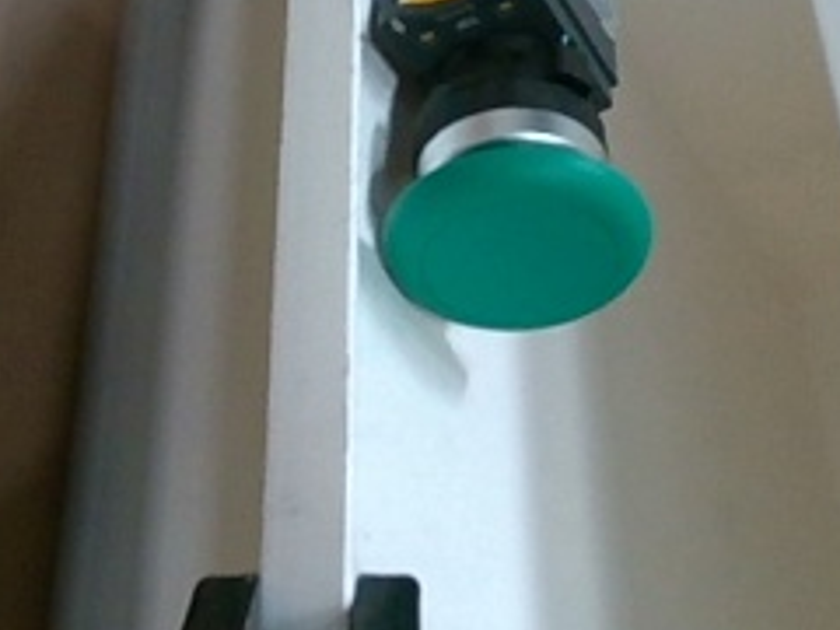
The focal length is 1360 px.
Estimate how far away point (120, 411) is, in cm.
24.8
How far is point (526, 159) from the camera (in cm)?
18.7
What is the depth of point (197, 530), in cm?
23.0
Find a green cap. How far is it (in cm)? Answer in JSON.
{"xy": [526, 232], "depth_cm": 19.5}
